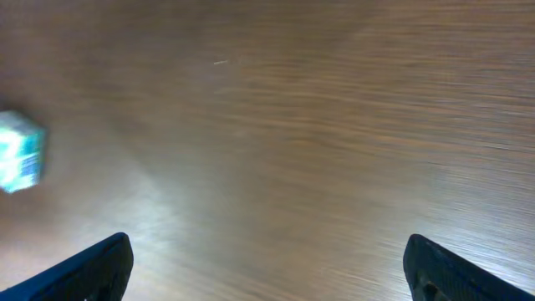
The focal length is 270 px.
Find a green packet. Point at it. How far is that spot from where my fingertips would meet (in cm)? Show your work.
Where the fingertips would meet: pixel (264, 249), depth ≈ 9.5 cm
Green packet: pixel (21, 133), depth ≈ 28.3 cm
Forward = object depth − fingertip depth = 28.3 − 9.5 = 18.8 cm
Right of the fingertips ≈ -25.7 cm
Down from the fingertips ≈ -5.2 cm
Distance = √(forward² + right² + down²) = √(18.8² + (-25.7)² + (-5.2)²) = 32.3 cm
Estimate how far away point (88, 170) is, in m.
0.290
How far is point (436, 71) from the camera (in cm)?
15.9
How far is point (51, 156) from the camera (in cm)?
30.7
